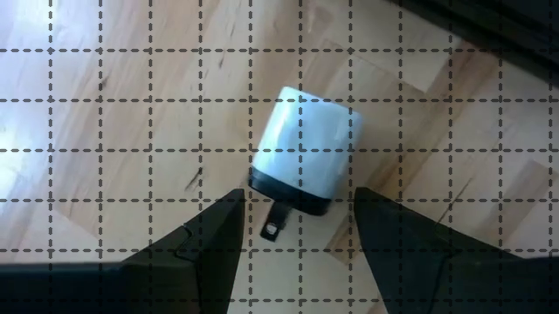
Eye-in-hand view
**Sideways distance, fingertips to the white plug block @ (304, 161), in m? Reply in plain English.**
It comes to 0.002 meters left.

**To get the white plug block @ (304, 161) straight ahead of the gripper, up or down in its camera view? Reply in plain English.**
Move the hand up.

